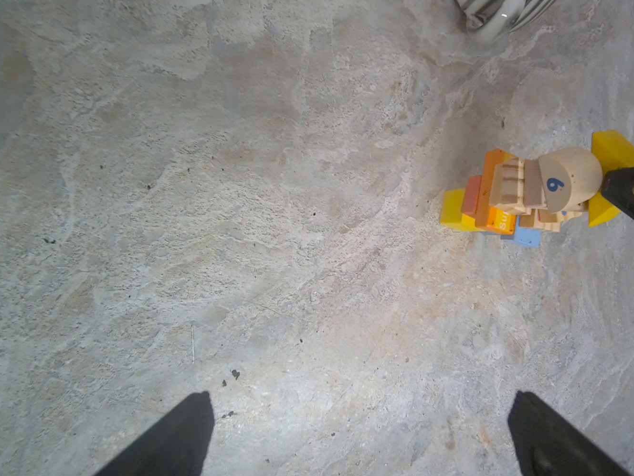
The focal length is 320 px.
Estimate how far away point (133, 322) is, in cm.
20.5
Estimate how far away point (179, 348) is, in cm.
21.5
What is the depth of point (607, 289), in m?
0.40
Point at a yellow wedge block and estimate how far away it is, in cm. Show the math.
Location: (459, 221)
Edge pixels: (447, 191), (460, 230)
Size in the image = sqrt((460 - 447)^2 + (230 - 191)^2) = 41 px
Physical size: about 3.6 cm
Depth = focal length * physical size / size in the image = 320 * 3.6 / 41 = 28.1 cm
